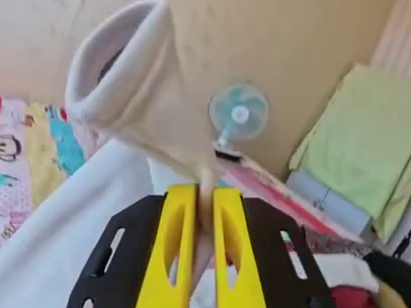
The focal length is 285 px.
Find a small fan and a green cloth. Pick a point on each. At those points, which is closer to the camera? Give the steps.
Small fan: at (239, 112), depth ≈ 153.2 cm
Green cloth: at (376, 144), depth ≈ 192.4 cm
Compare the depths: 153.2 < 192.4
Answer: small fan
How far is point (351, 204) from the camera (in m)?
1.941
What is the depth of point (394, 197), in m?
1.839
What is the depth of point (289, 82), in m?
1.948
